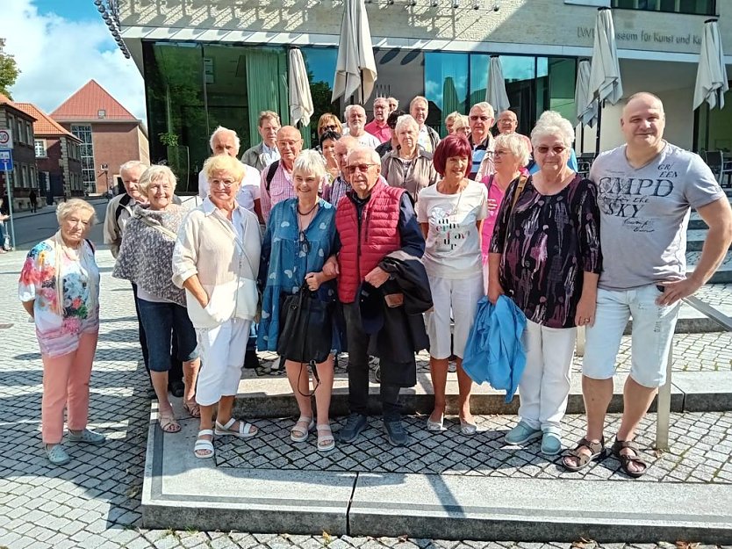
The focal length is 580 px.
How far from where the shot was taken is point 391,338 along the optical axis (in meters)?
3.69

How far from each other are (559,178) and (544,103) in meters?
14.7

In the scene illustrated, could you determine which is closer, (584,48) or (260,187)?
(260,187)

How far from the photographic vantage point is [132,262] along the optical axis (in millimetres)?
3992

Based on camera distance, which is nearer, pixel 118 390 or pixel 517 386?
pixel 517 386

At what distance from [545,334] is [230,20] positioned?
13.4 meters

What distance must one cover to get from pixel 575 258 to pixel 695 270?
0.61 m

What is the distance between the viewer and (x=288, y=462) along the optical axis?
11.8 ft

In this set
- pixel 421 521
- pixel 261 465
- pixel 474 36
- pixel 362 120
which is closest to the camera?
pixel 421 521

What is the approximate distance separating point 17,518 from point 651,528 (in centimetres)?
339

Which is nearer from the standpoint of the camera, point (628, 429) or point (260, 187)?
point (628, 429)

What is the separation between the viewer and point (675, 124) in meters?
22.3

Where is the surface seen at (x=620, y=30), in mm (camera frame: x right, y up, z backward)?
(7506, 7183, -17094)

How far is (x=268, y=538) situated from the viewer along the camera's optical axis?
121 inches

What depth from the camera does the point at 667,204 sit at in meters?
3.05

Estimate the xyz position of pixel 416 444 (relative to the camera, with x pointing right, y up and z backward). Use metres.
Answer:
(0.33, -1.12, -3.81)

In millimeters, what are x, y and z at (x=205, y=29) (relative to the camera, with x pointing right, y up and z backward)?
(-3899, 5960, -14133)

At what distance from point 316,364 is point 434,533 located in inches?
51.5

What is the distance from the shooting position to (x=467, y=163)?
3756 mm

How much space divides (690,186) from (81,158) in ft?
287

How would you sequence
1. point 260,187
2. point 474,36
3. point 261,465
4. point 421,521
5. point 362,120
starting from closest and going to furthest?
point 421,521
point 261,465
point 260,187
point 362,120
point 474,36

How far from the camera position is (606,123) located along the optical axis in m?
23.1

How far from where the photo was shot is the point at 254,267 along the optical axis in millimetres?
3869
